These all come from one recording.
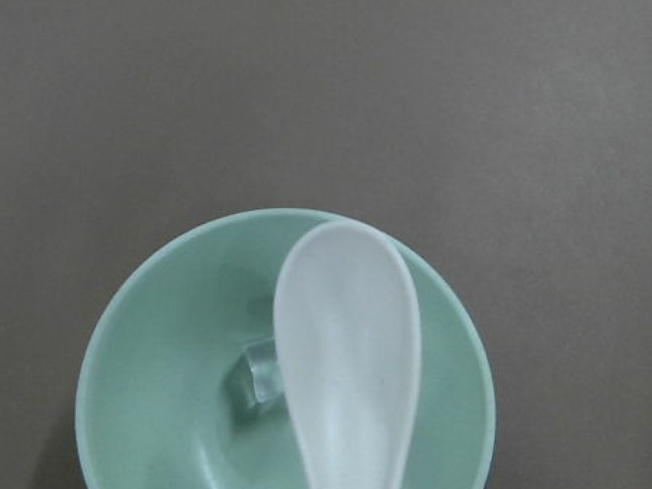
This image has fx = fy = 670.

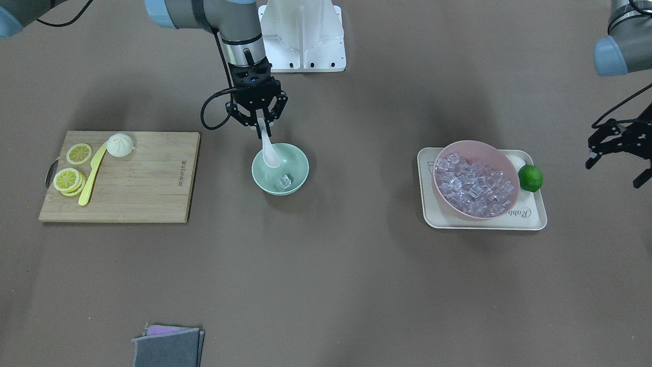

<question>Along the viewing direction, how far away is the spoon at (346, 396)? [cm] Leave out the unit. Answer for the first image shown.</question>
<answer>17.7</answer>
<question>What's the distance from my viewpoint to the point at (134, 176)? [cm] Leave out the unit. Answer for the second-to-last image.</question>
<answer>30.8</answer>
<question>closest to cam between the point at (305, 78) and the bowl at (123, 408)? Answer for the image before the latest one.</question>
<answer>bowl at (123, 408)</answer>
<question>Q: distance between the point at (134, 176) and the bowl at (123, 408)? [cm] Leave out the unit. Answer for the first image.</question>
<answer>11.8</answer>
